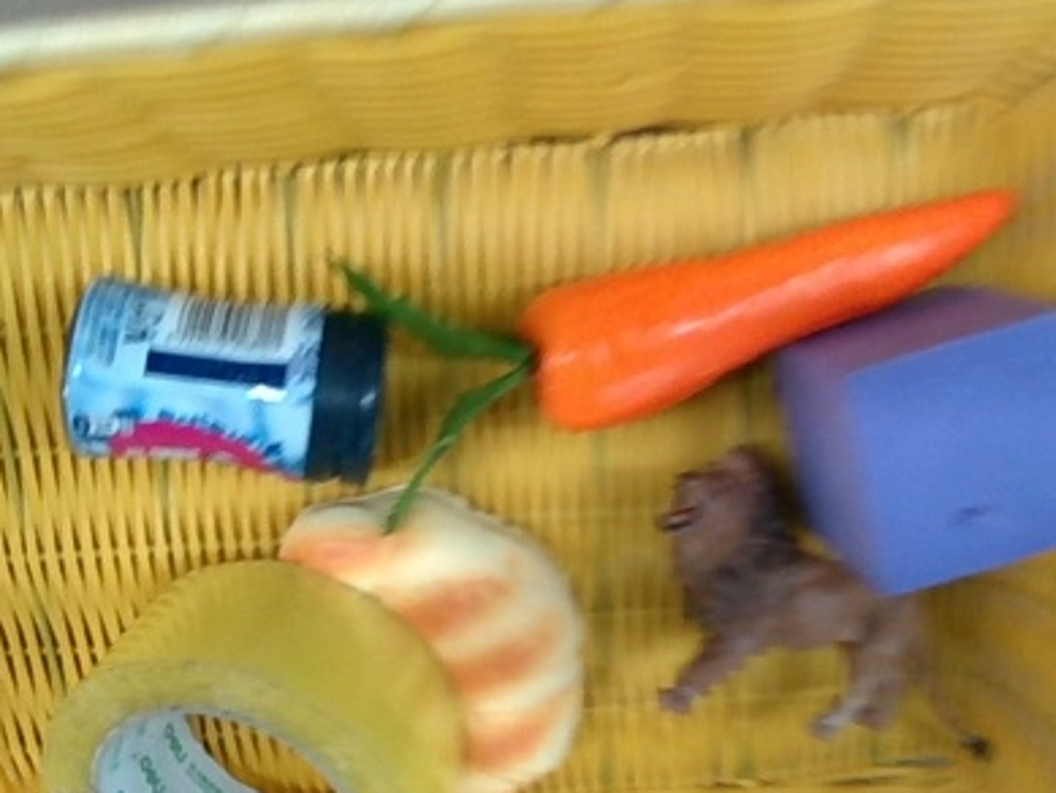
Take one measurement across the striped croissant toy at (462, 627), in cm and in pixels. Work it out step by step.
True span ≈ 9.8 cm
Edges: (377, 496), (553, 767)
Apparent span = sqrt((553 - 377)^2 + (767 - 496)^2) = 323 px
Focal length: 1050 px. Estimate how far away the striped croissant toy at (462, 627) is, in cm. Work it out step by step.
Depth = focal length * true span / apparent span = 1050 * 9.8 / 323 = 31.9 cm
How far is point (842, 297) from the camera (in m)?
0.281
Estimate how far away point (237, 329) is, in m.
0.270
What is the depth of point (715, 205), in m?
0.299
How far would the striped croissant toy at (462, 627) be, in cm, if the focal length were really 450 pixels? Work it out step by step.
Depth = focal length * true span / apparent span = 450 * 9.8 / 323 = 13.7 cm
